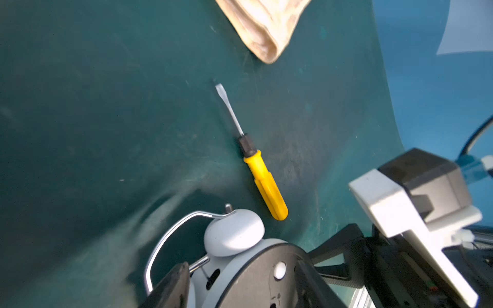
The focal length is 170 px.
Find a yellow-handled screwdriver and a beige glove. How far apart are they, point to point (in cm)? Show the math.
Yellow-handled screwdriver: pixel (264, 180), depth: about 17.3 cm
Beige glove: pixel (264, 20), depth: about 16.6 cm
Difference in the image plane: about 14.5 cm
Depth difference = 17.3 - 16.6 = 0.7 cm
Straight-line distance = sqrt(difference in the image plane^2 + depth difference^2) = sqrt(14.5^2 + 0.7^2) = 14.5 cm
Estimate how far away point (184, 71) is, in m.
0.139
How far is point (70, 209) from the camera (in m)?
0.103
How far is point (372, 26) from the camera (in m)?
0.351
